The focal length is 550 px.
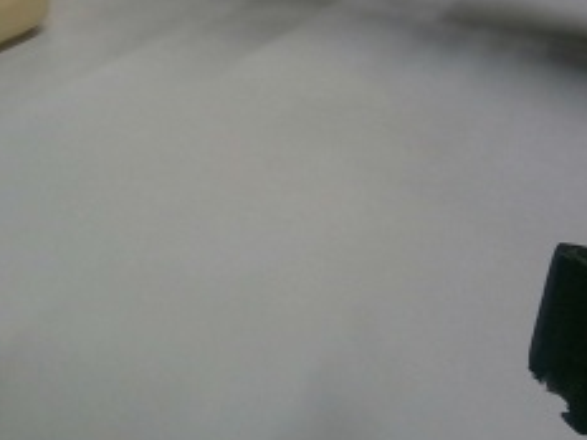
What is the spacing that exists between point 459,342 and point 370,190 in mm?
80

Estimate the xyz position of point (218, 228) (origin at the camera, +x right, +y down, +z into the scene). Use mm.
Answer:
(-29, 3, 209)

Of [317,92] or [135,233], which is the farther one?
[317,92]

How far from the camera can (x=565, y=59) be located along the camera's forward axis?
0.416 m

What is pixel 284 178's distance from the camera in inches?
9.55

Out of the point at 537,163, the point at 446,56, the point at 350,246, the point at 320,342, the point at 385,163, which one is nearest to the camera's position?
the point at 320,342

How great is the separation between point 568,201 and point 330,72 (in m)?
0.140

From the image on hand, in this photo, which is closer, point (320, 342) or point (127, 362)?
point (127, 362)

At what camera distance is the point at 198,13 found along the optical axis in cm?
35.0

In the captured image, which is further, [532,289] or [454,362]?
[532,289]

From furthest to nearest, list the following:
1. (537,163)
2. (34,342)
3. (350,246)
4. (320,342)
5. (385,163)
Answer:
(537,163) → (385,163) → (350,246) → (320,342) → (34,342)

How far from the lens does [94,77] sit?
269mm

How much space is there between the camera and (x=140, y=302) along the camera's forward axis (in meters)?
0.175

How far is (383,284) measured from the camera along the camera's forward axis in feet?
0.686

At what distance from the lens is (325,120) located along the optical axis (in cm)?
28.6

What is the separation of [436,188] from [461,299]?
0.067 meters

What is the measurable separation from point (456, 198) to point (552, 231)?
0.043 metres

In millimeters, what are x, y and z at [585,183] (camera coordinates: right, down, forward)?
(143, -18, 298)

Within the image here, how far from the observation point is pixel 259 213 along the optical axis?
0.727ft

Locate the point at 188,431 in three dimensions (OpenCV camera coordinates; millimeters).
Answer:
(-29, 59, 147)

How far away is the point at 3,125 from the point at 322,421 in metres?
0.180

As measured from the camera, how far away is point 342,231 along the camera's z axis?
0.226 metres

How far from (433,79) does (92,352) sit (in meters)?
0.270
